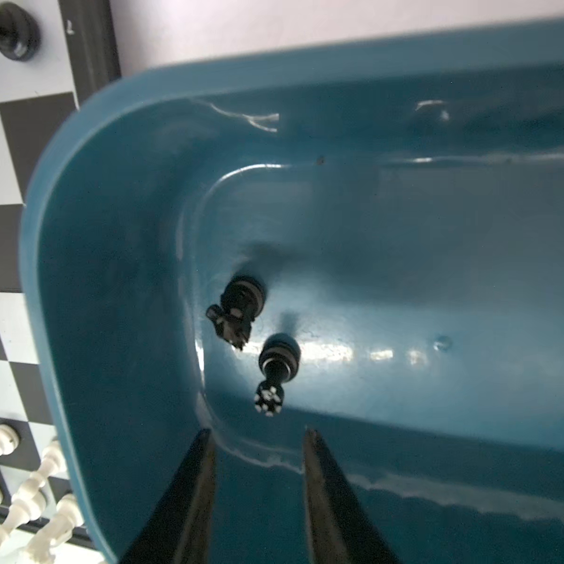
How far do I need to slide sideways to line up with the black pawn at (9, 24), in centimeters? 7.8 cm left
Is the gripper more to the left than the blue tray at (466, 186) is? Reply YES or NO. YES
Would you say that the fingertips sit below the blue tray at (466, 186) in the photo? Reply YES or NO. YES
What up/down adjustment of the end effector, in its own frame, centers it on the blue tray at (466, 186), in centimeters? 6.2 cm up
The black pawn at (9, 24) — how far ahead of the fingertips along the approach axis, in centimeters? 6.3 cm
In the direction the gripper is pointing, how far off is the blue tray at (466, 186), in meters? 0.043 m
